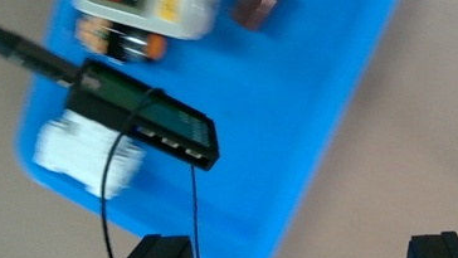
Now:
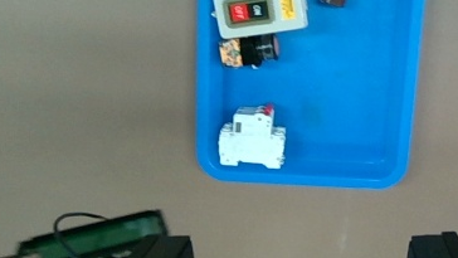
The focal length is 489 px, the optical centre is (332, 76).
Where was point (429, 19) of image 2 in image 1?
[370, 94]
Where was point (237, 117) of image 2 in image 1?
[70, 115]
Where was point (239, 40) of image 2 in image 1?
[107, 21]
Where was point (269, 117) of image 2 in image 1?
[113, 132]
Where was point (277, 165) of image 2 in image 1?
[105, 194]
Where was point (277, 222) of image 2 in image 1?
[97, 255]
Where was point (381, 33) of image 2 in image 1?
[300, 85]
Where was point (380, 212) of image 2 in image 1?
out of view
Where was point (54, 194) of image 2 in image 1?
out of view
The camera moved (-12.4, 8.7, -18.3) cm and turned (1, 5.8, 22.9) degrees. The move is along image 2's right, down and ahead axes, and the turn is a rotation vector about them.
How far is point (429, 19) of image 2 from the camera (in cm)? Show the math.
Match in image 1: (370, 94)
Lens distortion: small
Without the rotation = (370, 94) rotated by (-1, -5.8, -22.9) degrees = (327, 96)
Disparity in x = 327 - 429 = -102 px
Pixels from centre = 327 - 332 = -5 px
Depth = (focal length * move right - pixels from centre * move ahead) / disparity = (489 * (-12.4) - (-5) * (-18.3)) / (-102) = (-6063.6 - 91.5) / (-102) = -6155.1 / (-102) = 60.3 cm
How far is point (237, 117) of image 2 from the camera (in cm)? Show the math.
Match in image 1: (70, 115)
Lens distortion: small
Without the rotation = (70, 115) rotated by (-1, -5.8, -22.9) degrees = (44, 241)
Disparity in x = 44 - 237 = -193 px
Pixels from centre = 44 - 332 = -288 px
Depth = (focal length * move right - pixels from centre * move ahead) / disparity = (489 * (-12.4) - (-288) * (-18.3)) / (-193) = (-6063.6 - 5270.4) / (-193) = -11334 / (-193) = 58.7 cm
